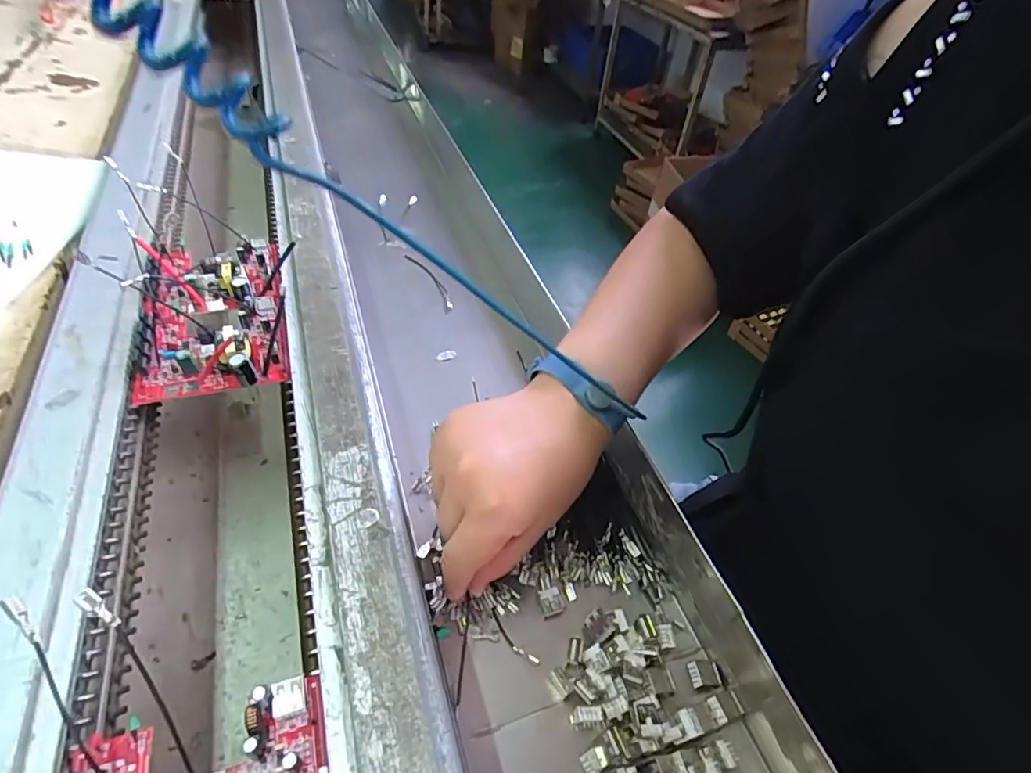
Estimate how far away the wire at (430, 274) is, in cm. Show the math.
Edge pixels: (407, 254), (451, 311)
Real span ≈ 7.1 cm
Apparent span = √((451 − 407)² + (311 − 254)²) = 72 px
Focal length ≈ 540 px
Depth = focal length × real span / apparent span = 540 × 7.1 / 72 = 53.2 cm
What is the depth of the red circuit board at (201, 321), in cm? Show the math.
Edge pixels: (136, 235), (136, 407)
Real span ≈ 12.6 cm
Apparent span = 407 − 235 = 172 px
Depth = focal length × real span / apparent span = 540 × 12.6 / 172 = 39.6 cm
